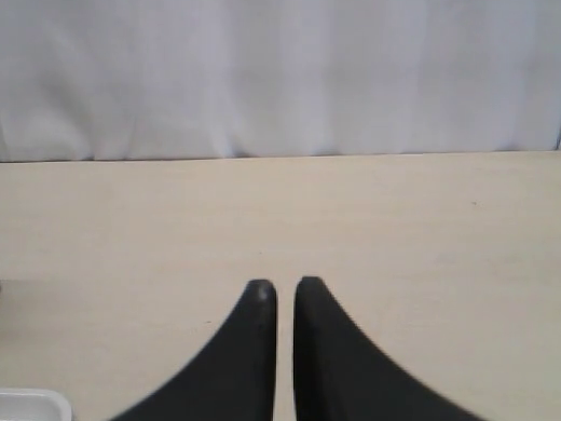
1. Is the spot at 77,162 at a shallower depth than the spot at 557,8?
Nope.
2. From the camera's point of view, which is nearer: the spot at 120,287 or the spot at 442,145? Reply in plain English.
The spot at 120,287 is nearer.
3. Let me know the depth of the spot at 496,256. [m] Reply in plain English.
The spot at 496,256 sits about 0.508 meters away.
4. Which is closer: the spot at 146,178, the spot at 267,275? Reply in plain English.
The spot at 267,275 is nearer the lens.
